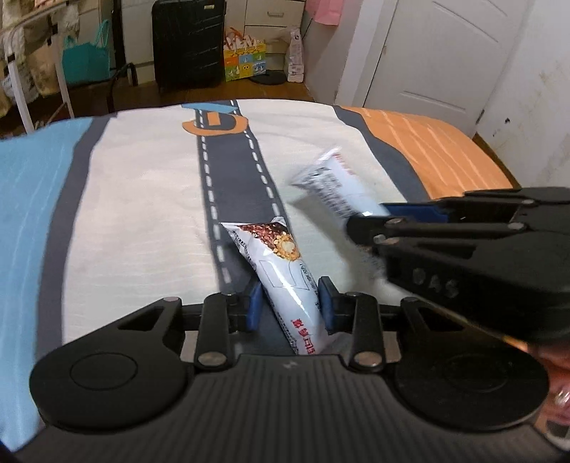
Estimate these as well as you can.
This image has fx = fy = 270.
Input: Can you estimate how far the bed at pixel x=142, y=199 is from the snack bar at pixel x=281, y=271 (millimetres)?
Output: 144 millimetres
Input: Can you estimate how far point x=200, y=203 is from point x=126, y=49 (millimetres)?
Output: 1489 millimetres
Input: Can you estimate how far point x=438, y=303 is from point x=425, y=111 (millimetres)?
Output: 1385 millimetres
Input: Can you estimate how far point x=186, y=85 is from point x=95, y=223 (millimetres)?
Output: 1292 millimetres
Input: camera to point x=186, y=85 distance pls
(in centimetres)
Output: 119.7 centimetres
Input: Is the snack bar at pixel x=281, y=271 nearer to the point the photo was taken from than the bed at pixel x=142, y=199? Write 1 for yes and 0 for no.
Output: 1
